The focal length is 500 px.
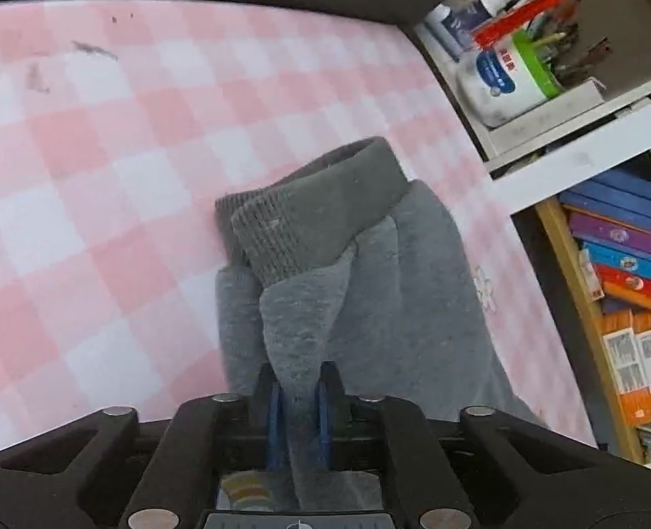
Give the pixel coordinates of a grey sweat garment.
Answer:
(386, 275)

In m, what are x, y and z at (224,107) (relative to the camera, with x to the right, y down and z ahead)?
(-0.048, -0.075, 0.227)

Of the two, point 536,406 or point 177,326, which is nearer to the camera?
point 177,326

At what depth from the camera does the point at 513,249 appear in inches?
18.70

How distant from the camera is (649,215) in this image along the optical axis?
1.644ft

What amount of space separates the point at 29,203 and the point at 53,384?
5.8cm

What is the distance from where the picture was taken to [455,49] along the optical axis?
53.8cm

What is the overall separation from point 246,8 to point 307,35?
2.16 inches

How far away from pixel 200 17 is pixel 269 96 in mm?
58

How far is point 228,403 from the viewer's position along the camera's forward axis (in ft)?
0.335

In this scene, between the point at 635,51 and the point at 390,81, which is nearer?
the point at 390,81

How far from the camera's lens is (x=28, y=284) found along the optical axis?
0.428 feet

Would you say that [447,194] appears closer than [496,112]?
Yes

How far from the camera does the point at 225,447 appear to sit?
0.297ft

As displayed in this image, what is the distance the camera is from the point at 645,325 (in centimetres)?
50.2

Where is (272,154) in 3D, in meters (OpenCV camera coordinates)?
(-0.026, -0.054, 0.240)

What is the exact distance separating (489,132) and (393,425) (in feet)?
1.747

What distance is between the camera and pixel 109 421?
0.285ft
